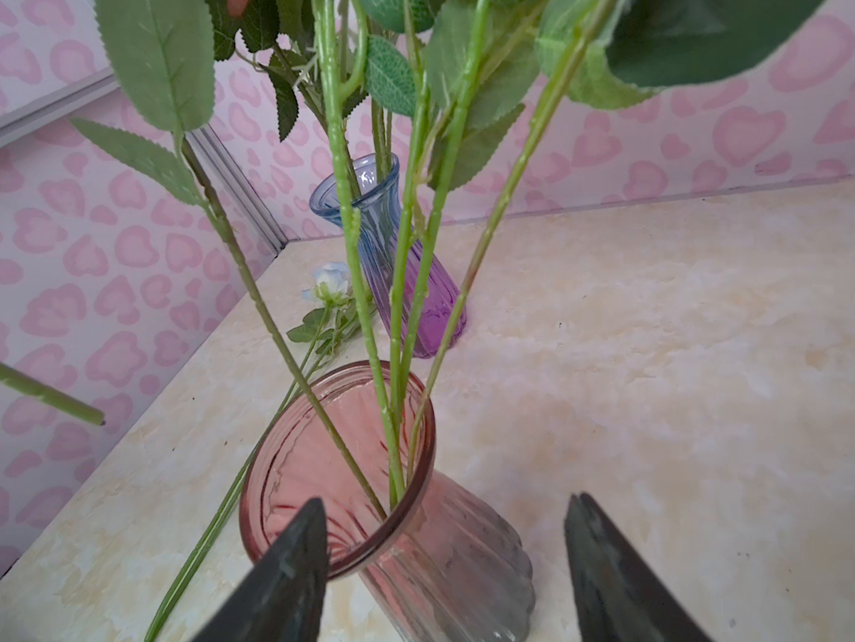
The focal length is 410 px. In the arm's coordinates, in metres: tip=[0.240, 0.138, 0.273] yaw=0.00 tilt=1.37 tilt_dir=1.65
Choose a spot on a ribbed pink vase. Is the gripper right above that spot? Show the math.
Ribbed pink vase: at (442, 563)
Going straight down, the gripper lands: below the picture
Error right in the picture ≈ -0.056 m
Error up in the picture ≈ 0.044 m
Picture right, in the arm's axes = (cos(yaw), sin(yaw)) = (cos(0.00), sin(0.00)) = (1.000, 0.000)
Picture up, in the arm's axes = (-sin(yaw), cos(yaw)) = (0.000, 1.000)
Move = error right × picture right + error up × picture up = -0.056 × (1.000, 0.000) + 0.044 × (0.000, 1.000) = (-0.056, 0.044) m
New position = tip + move = (0.240, 0.138) + (-0.056, 0.044) = (0.184, 0.182) m
Distance to move = √((-0.056)² + 0.044²) = 0.071 m
Lined up (within 0.02 m)? 0.071 ≥ 0.02, so no
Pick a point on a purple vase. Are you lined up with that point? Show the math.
Purple vase: at (378, 205)
Going straight down, the gripper lands: below the picture
Error right in the picture ≈ -0.090 m
Error up in the picture ≈ 0.309 m
Picture right, in the arm's axes = (cos(yaw), sin(yaw)) = (cos(0.00), sin(0.00)) = (1.000, 0.000)
Picture up, in the arm's axes = (-sin(yaw), cos(yaw)) = (0.000, 1.000)
Move = error right × picture right + error up × picture up = -0.090 × (1.000, 0.000) + 0.309 × (0.000, 1.000) = (-0.090, 0.309) m
New position = tip + move = (0.240, 0.138) + (-0.090, 0.309) = (0.150, 0.447) m
Distance to move = √((-0.090)² + 0.309²) = 0.322 m
Lined up (within 0.02 m)? 0.322 ≥ 0.02, so no
